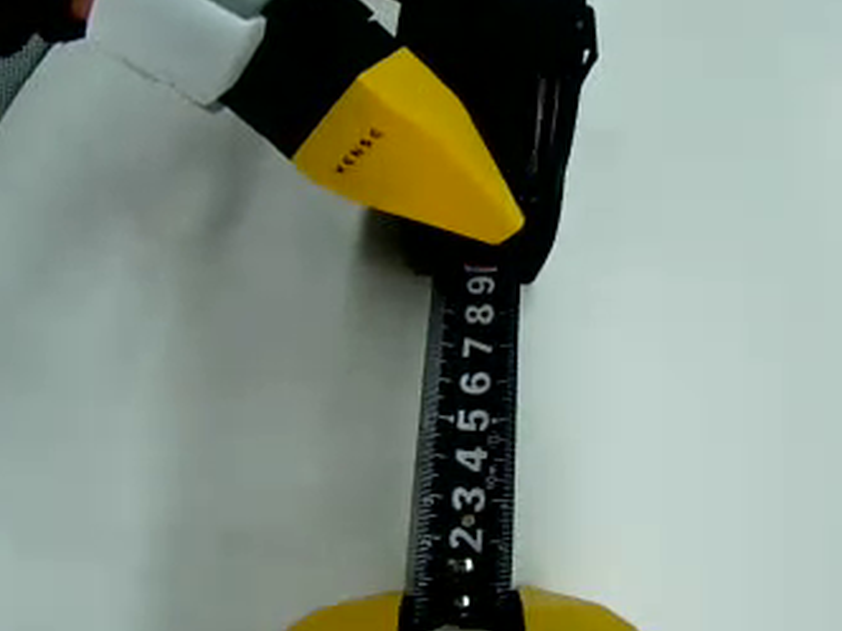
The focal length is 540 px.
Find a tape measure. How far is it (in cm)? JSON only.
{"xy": [462, 543], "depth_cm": 11.5}
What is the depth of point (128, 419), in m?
0.148
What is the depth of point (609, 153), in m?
0.183
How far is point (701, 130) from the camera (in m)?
0.189
